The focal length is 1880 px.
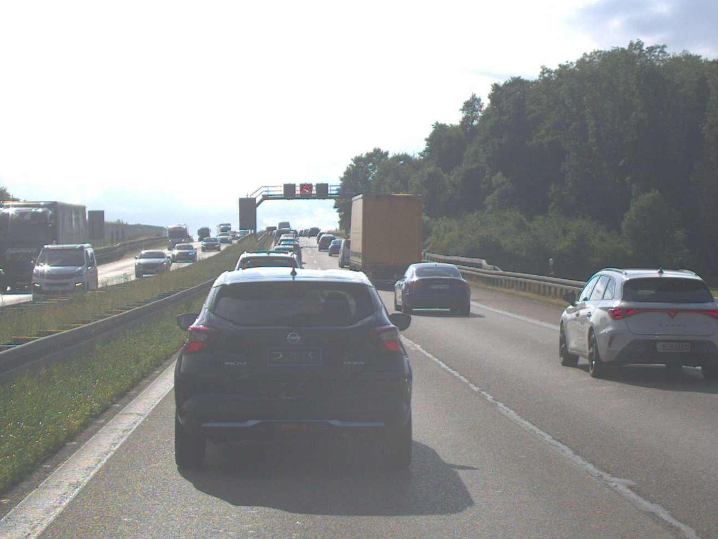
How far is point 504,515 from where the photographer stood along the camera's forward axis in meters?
11.4

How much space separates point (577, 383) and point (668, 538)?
13275 millimetres

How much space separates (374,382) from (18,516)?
2.99 metres

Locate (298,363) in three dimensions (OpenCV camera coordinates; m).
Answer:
(-0.43, 0.66, 13.27)

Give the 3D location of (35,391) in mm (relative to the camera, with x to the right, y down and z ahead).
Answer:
(-2601, 978, 15078)

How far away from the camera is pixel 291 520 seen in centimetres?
1117

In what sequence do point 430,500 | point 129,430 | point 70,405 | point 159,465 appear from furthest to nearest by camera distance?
point 129,430 > point 70,405 > point 159,465 > point 430,500

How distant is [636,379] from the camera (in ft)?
81.5

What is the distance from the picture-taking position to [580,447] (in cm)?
1581

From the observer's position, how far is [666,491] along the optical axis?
12691mm

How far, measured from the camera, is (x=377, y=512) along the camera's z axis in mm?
11642

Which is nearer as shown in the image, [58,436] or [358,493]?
[358,493]

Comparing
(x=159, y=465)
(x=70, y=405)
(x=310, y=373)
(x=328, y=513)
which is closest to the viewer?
(x=328, y=513)

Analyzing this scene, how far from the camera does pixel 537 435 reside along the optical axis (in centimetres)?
1672

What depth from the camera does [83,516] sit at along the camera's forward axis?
445 inches

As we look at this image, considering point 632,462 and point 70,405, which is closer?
point 632,462

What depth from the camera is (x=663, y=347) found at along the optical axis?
23.8 meters

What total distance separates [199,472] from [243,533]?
127 inches

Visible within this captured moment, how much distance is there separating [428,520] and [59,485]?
9.09 feet

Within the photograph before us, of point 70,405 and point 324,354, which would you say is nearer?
point 324,354

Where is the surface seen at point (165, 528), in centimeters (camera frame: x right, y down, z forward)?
(-111, 148, 1077)

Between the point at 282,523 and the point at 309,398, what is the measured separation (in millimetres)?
2164

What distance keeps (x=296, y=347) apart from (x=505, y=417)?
234 inches
